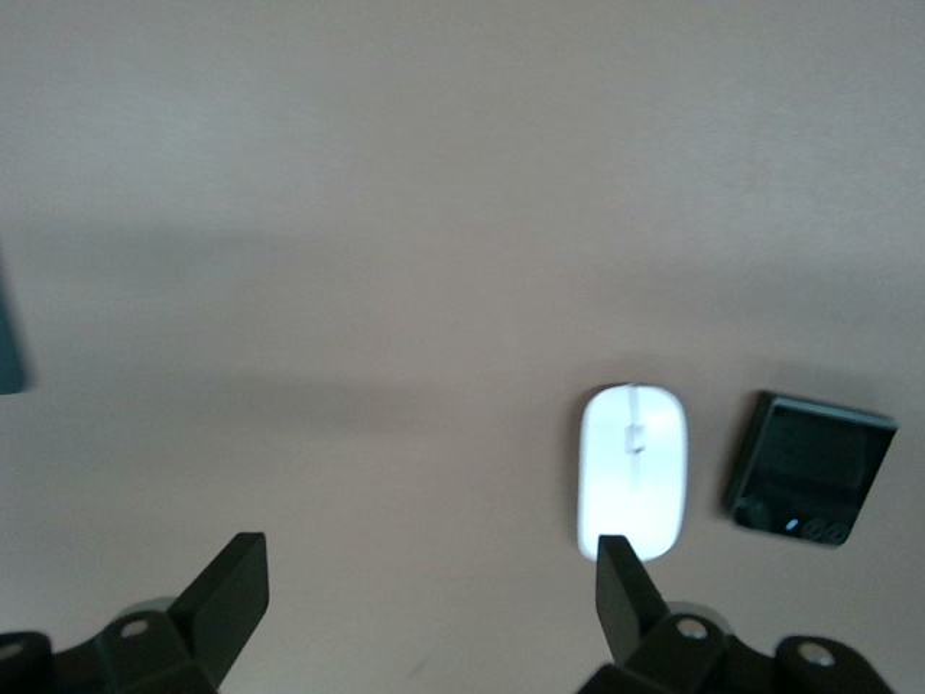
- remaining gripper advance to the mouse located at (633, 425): 6 in
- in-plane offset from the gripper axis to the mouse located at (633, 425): 4 in right, 0 in up
